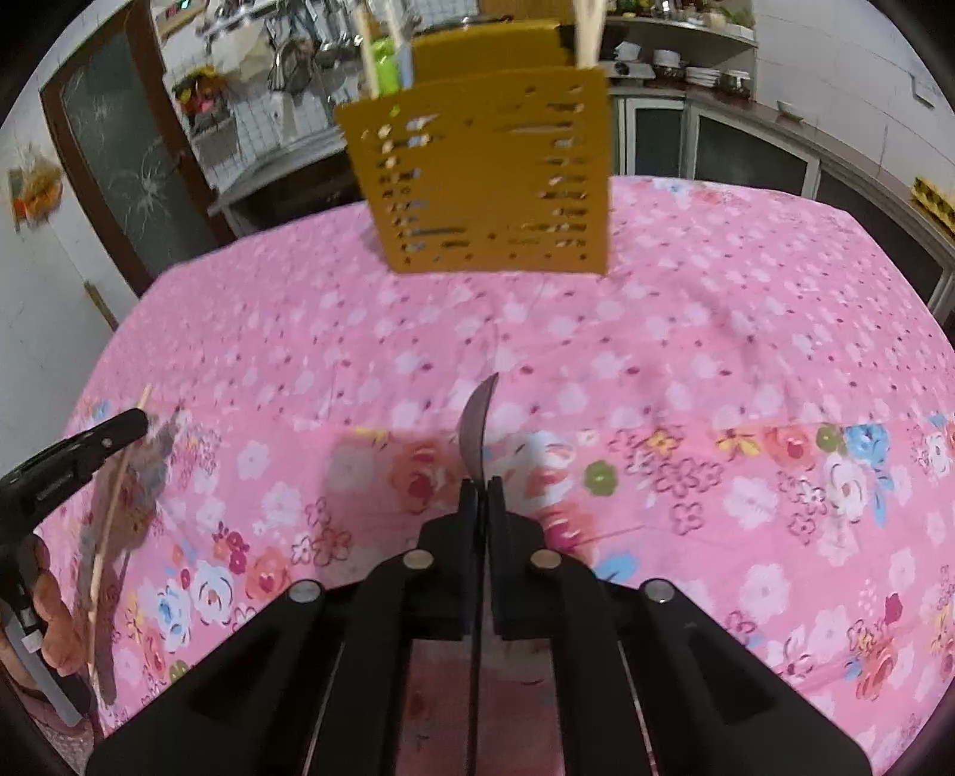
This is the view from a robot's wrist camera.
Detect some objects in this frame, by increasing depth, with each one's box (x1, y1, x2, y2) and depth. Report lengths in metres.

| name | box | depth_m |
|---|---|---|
| yellow plastic basket | [336, 66, 611, 273] | 0.175 |
| glass cabinet door | [614, 98, 684, 177] | 0.900 |

